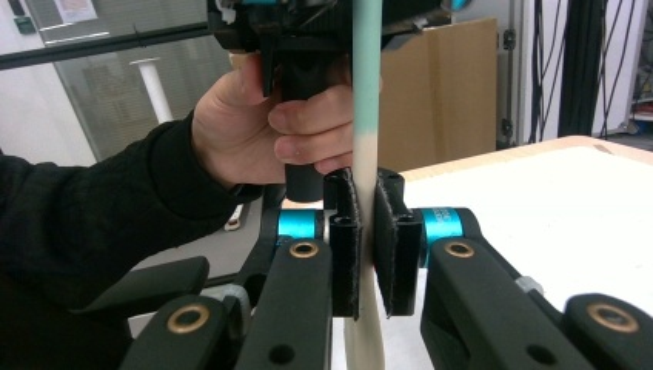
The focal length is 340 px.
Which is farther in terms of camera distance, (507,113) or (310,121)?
(507,113)

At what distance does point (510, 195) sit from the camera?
0.439 meters

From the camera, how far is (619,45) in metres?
1.911

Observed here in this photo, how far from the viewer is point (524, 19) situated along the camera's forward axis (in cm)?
177.8

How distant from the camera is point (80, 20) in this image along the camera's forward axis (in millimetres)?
2204

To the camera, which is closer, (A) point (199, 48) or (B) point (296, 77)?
(B) point (296, 77)

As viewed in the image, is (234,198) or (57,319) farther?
(57,319)

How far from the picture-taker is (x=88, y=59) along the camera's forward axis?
2.282 meters

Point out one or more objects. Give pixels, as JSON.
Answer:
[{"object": "stick", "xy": [367, 116]}]

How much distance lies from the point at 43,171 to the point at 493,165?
1.907 feet

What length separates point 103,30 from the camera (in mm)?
2242

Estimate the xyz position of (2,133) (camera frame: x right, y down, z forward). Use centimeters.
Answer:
(-231.5, -36.2, 237.2)

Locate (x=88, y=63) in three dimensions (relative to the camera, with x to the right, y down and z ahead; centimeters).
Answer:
(-164.8, -83.0, 229.2)

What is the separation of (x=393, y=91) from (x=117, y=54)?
1.913m

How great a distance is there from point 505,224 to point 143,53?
8.707 ft

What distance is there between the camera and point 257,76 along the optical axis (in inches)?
6.84

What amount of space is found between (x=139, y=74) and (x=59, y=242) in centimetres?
247.4

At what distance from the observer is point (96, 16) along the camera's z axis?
2.209m
